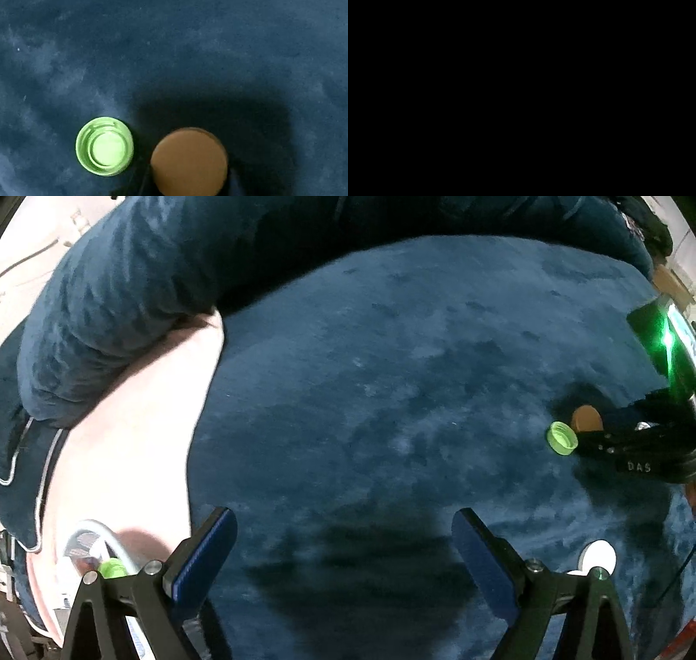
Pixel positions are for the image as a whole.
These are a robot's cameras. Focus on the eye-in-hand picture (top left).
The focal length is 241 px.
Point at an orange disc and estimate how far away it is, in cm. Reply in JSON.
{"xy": [188, 166], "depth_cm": 11.1}
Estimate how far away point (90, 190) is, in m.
0.119
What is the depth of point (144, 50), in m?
0.137
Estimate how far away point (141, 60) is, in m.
0.136
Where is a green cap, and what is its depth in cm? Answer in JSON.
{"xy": [104, 146], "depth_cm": 11.7}
